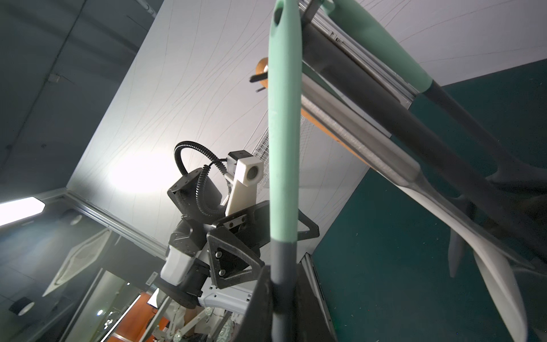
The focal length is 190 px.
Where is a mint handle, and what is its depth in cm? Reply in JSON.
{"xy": [284, 148], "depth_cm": 6.9}
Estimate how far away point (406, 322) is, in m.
0.346
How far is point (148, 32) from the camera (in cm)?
68.2
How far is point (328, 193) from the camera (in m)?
0.773
